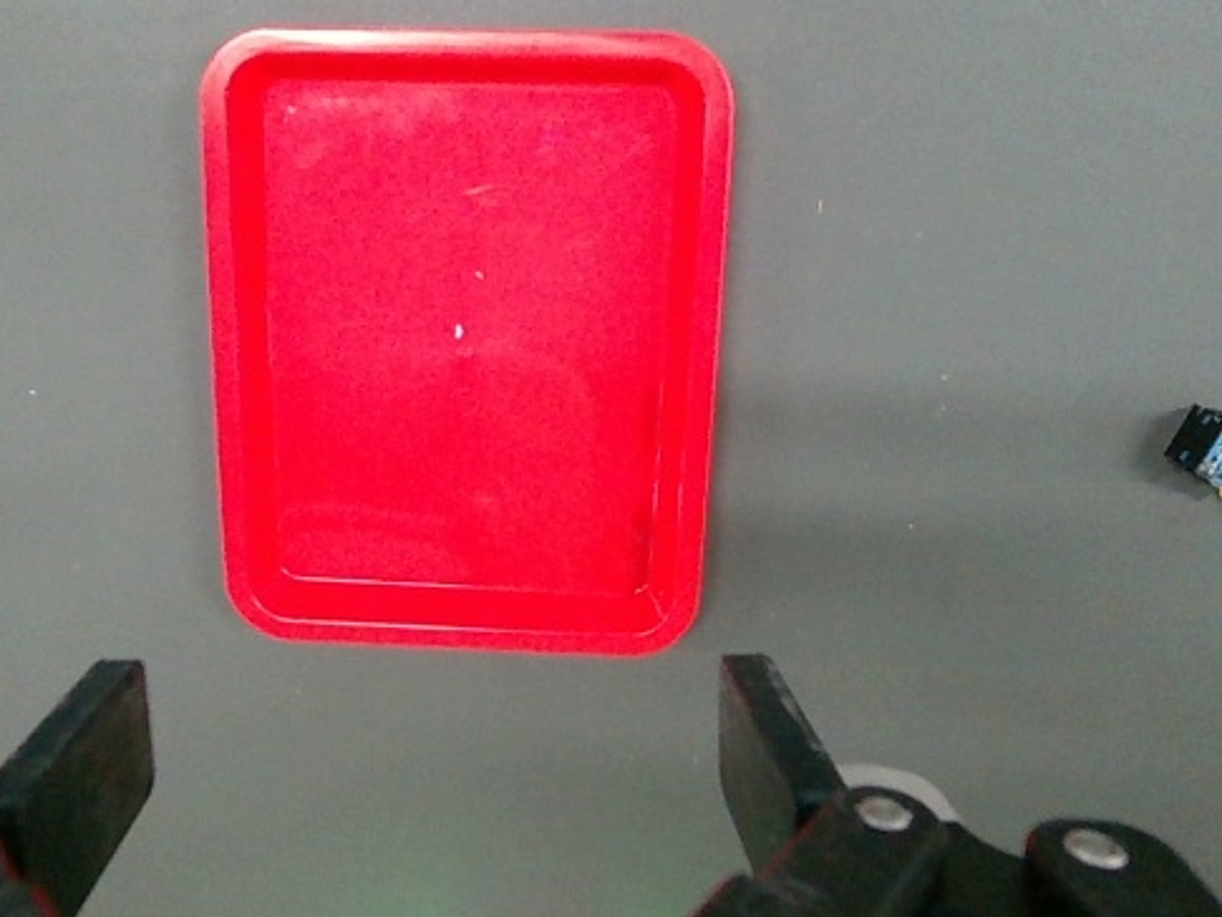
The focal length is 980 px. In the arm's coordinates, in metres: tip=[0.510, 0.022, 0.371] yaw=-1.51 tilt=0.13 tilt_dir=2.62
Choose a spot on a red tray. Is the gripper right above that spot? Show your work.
Red tray: pixel (467, 341)
Going straight down, the gripper lands at: (529, 331)
Error right in the picture ≈ -0.034 m
Error up in the picture ≈ -0.005 m
Picture right, in the arm's axes = (cos(yaw), sin(yaw)) = (cos(-1.51), sin(-1.51)) = (0.061, -0.998)
Picture up, in the arm's axes = (-sin(yaw), cos(yaw)) = (0.998, 0.061)
Move = error right × picture right + error up × picture up = -0.034 × (0.061, -0.998) + (-0.005) × (0.998, 0.061) = (-0.007, 0.034) m
Goal = tip + move = (0.510, 0.022) + (-0.007, 0.034) = (0.503, 0.056) m
Distance to move = √((-0.007)² + 0.034²) = 0.035 m
Lined up (within 0.02 m)? 0.035 ≥ 0.02, so no
